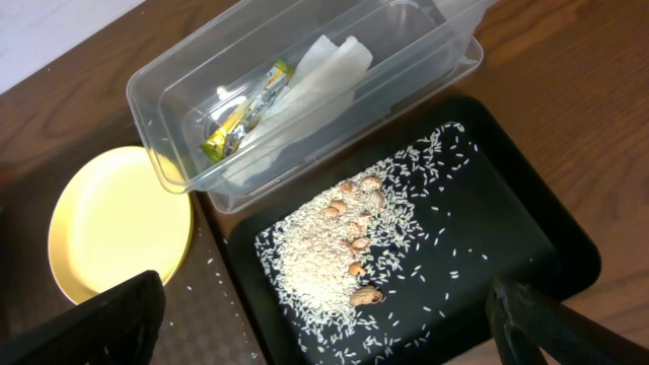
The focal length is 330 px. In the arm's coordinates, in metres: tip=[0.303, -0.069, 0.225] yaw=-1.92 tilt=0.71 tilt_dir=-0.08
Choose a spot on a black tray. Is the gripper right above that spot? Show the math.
Black tray: at (507, 223)
Where the gripper would land: (376, 277)
Offset right in the image ≈ 0.120 m
Offset up in the image ≈ 0.049 m
Image right, in the arm's axes = (cos(yaw), sin(yaw)) = (cos(-1.92), sin(-1.92)) = (-0.342, -0.940)
Image up, in the arm's axes = (-sin(yaw), cos(yaw)) = (0.940, -0.342)
Move = offset right × image right + offset up × image up = 0.120 × (-0.342, -0.940) + 0.049 × (0.940, -0.342) = (0.005, -0.130) m
Goal = tip + move = (0.303, -0.069) + (0.005, -0.130) = (0.308, -0.199) m
Distance to move = √(0.005² + (-0.130)²) = 0.130 m
Lined up (within 0.02 m)? 0.130 ≥ 0.02, so no
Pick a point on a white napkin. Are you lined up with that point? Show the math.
White napkin: at (315, 75)
Where the gripper would land: (376, 277)
Offset right in the image ≈ -0.054 m
Offset up in the image ≈ 0.203 m
Image right, in the arm's axes = (cos(yaw), sin(yaw)) = (cos(-1.92), sin(-1.92)) = (-0.342, -0.940)
Image up, in the arm's axes = (-sin(yaw), cos(yaw)) = (0.940, -0.342)
Move = offset right × image right + offset up × image up = -0.054 × (-0.342, -0.940) + 0.203 × (0.940, -0.342) = (0.209, -0.019) m
Goal = tip + move = (0.303, -0.069) + (0.209, -0.019) = (0.512, -0.088) m
Distance to move = √(0.209² + (-0.019)²) = 0.210 m
Lined up (within 0.02 m)? 0.210 ≥ 0.02, so no
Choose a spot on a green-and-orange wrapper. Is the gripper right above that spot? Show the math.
Green-and-orange wrapper: at (243, 112)
Where the gripper would land: (376, 277)
Offset right in the image ≈ -0.133 m
Offset up in the image ≈ 0.169 m
Image right, in the arm's axes = (cos(yaw), sin(yaw)) = (cos(-1.92), sin(-1.92)) = (-0.342, -0.940)
Image up, in the arm's axes = (-sin(yaw), cos(yaw)) = (0.940, -0.342)
Move = offset right × image right + offset up × image up = -0.133 × (-0.342, -0.940) + 0.169 × (0.940, -0.342) = (0.204, 0.067) m
Goal = tip + move = (0.303, -0.069) + (0.204, 0.067) = (0.507, -0.002) m
Distance to move = √(0.204² + 0.067²) = 0.215 m
Lined up (within 0.02 m)? 0.215 ≥ 0.02, so no
